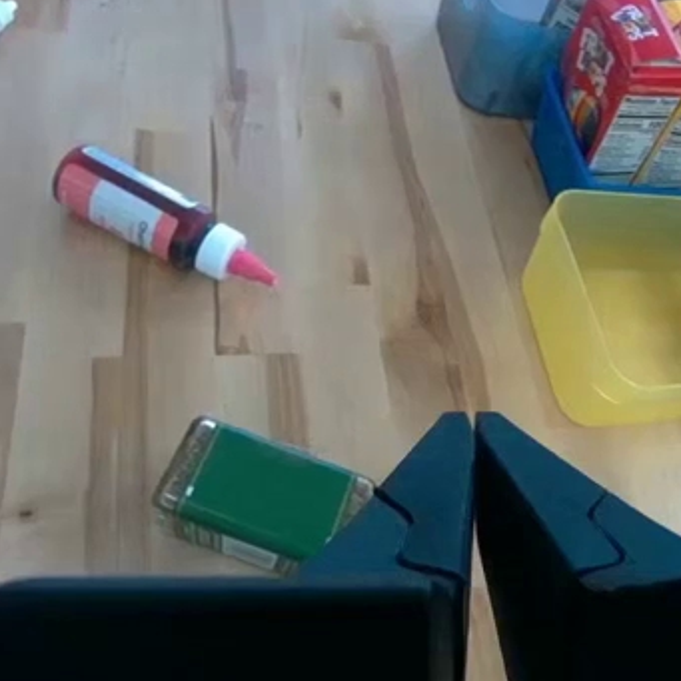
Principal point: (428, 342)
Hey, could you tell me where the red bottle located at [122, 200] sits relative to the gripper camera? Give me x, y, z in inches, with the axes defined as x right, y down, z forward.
(-5.9, -2.7, 12.7)

